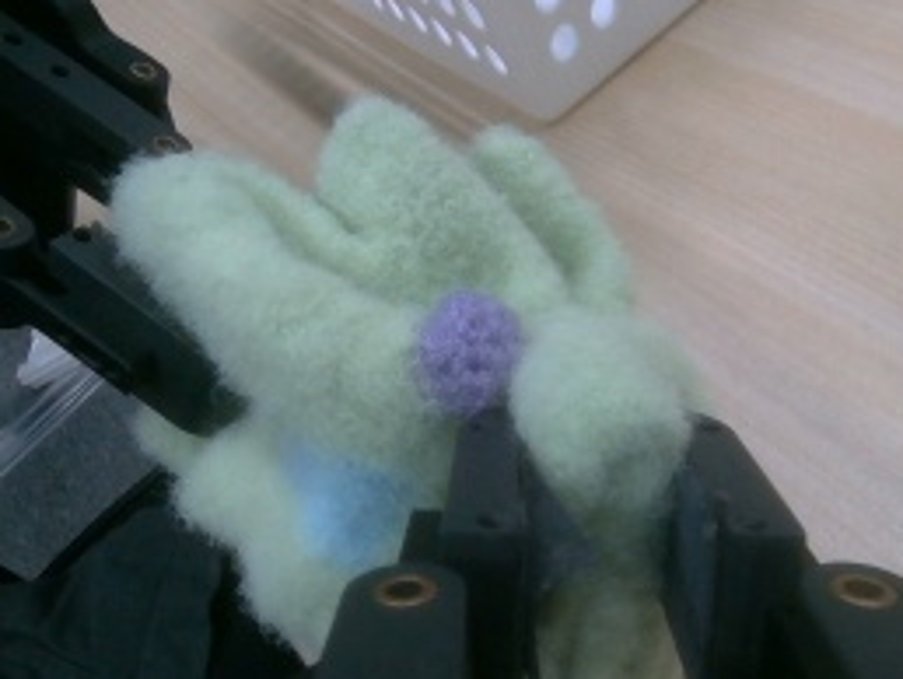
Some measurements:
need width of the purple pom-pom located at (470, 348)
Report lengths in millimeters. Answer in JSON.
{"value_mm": 12}
